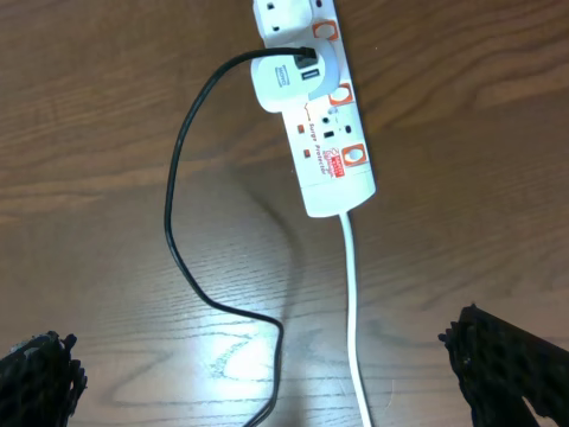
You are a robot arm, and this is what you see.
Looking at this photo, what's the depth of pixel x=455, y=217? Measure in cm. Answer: 37.9 centimeters
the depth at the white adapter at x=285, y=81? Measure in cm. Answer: 30.5 centimeters
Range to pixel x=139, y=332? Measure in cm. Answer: 40.8 centimeters
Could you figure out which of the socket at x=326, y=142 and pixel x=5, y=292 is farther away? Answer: pixel x=5, y=292
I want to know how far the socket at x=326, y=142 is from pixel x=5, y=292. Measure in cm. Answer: 39.0 centimeters
